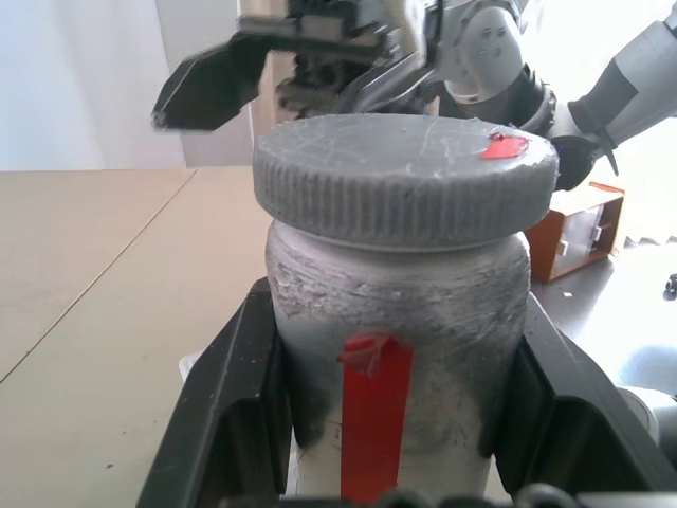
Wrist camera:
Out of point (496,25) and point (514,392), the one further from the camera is point (496,25).
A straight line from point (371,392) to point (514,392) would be 0.025 m long.
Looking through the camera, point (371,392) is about 0.061 m away.
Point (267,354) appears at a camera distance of 0.064 m.
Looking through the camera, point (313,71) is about 0.170 m away.
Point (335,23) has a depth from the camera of 0.157 m.
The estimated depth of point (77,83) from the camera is 0.889 m.
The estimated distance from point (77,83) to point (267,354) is 1.066 m.
